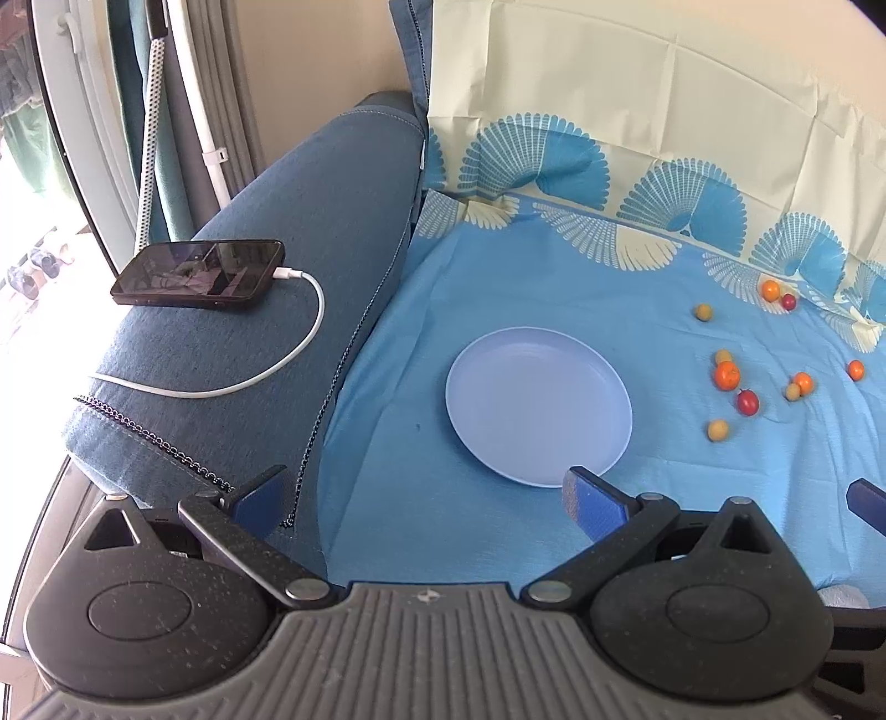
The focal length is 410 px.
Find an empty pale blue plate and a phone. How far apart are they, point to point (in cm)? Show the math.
Empty pale blue plate: at (538, 405), depth ≈ 41.3 cm
Phone: at (199, 274), depth ≈ 28.7 cm
Difference across the image ≈ 31.6 cm
Depth difference = 41.3 - 28.7 = 12.6 cm
Straight-line distance = √(difference across the image² + depth difference²) = √(31.6² + 12.6²) = 34.0 cm
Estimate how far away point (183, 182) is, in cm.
65.1
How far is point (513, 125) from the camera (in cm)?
55.7
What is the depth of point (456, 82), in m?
0.527
